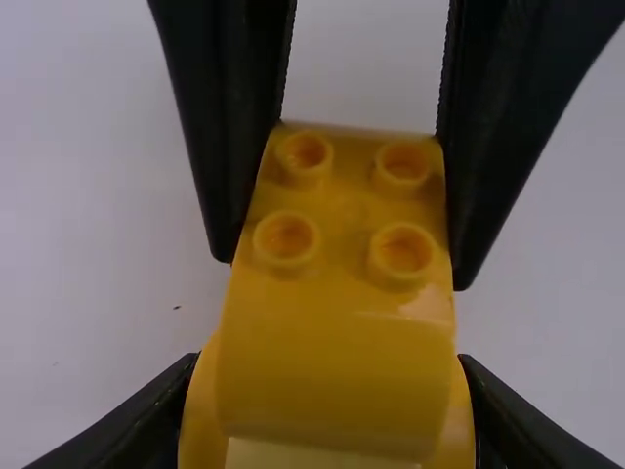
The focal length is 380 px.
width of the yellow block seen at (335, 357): 3 centimetres
